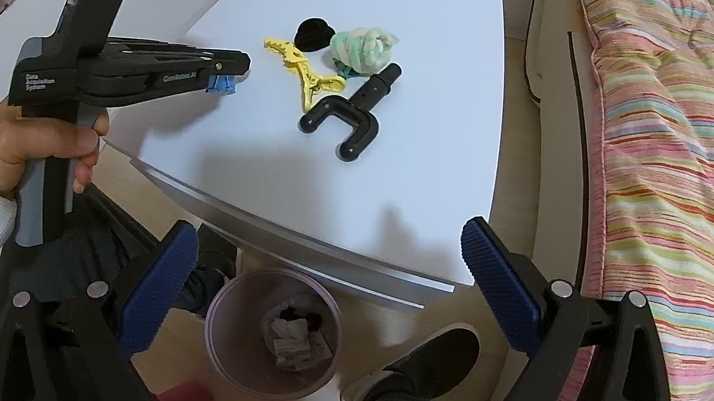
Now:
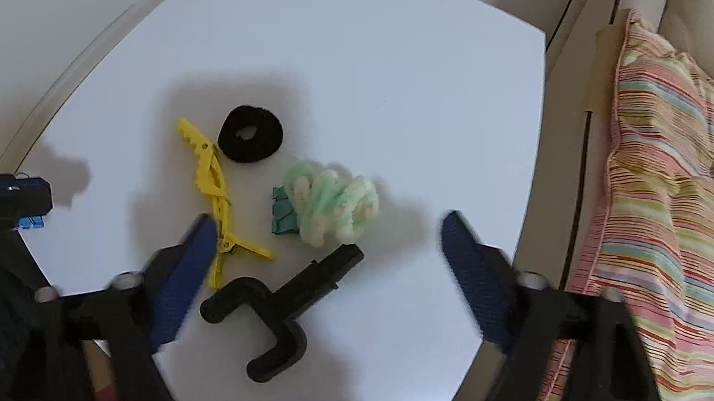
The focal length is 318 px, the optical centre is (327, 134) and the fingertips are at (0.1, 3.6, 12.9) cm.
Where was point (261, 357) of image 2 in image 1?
[347, 140]
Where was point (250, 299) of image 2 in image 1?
[333, 111]
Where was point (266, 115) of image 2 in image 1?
[321, 22]
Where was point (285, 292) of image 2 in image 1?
[356, 93]
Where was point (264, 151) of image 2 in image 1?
[325, 39]
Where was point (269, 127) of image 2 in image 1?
[325, 28]
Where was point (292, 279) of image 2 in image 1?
[359, 87]
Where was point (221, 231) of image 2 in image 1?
[307, 76]
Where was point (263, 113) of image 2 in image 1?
[319, 21]
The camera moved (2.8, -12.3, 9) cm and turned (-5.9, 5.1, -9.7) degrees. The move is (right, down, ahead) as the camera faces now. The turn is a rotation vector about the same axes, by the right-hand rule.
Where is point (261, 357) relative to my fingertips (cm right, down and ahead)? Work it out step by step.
In image 1: (347, 140)
Lens distortion: too large to triangulate
Depth ~ 12.0 cm
Right of the camera ~ -3.1 cm
Down from the camera ~ 10.5 cm
Offset = (right, down, depth) - fingertips = (-3.1, 10.5, 12.0) - (0.1, 3.6, 12.9) = (-3.2, 6.9, -0.9) cm
Between the fingers? no
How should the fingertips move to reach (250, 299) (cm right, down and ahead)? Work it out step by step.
In image 1: (333, 111)
Lens distortion: too large to triangulate
Depth ~ 13.2 cm
Right of the camera ~ -3.6 cm
Down from the camera ~ 7.8 cm
Offset = (right, down, depth) - fingertips = (-3.6, 7.8, 13.2) - (0.1, 3.6, 12.9) = (-3.7, 4.2, 0.3) cm
Between the fingers? no
